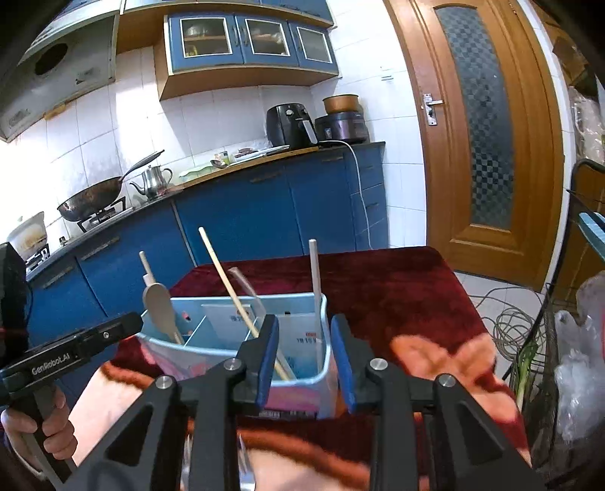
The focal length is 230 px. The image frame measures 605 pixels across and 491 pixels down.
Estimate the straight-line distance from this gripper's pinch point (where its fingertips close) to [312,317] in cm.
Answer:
6.3

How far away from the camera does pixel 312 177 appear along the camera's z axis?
1.00 meters

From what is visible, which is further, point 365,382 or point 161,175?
point 161,175

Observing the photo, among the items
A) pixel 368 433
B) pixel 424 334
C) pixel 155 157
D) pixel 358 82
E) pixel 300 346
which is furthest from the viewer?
pixel 358 82

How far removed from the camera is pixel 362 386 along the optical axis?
0.232 ft

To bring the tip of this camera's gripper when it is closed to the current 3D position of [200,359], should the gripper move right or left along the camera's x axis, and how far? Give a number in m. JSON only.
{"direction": "left", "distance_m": 0.079}

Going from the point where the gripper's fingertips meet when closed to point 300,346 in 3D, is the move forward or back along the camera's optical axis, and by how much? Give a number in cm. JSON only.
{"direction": "forward", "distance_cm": 8.1}

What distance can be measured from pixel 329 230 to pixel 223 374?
3.652ft

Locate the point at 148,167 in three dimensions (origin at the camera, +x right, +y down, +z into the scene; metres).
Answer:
(-0.779, -0.477, 0.901)

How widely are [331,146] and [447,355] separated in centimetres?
111.1

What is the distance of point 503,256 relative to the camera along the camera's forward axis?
93.7 cm

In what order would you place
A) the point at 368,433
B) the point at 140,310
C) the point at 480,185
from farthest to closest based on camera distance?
the point at 480,185, the point at 140,310, the point at 368,433

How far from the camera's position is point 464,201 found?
1005mm

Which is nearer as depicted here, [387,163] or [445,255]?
[445,255]

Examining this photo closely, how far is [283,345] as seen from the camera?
214 millimetres

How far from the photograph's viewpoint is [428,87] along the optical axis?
2.649 ft

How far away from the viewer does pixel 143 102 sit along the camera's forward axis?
768 millimetres

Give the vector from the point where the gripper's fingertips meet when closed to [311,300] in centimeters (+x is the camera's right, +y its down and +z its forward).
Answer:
(0.5, -0.5, 5.6)

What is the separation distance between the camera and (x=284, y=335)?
20.7cm

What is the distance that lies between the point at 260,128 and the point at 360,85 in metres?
0.72

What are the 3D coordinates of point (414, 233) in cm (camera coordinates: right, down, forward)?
(74.8, -19.2, 142.8)

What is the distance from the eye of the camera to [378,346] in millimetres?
246

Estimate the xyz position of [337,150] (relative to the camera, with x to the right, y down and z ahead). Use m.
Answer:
(0.170, -0.555, 1.056)

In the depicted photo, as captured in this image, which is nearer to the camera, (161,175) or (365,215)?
(161,175)

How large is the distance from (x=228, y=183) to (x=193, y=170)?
38.8 cm

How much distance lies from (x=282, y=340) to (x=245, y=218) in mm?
694

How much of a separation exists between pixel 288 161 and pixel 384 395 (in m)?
0.95
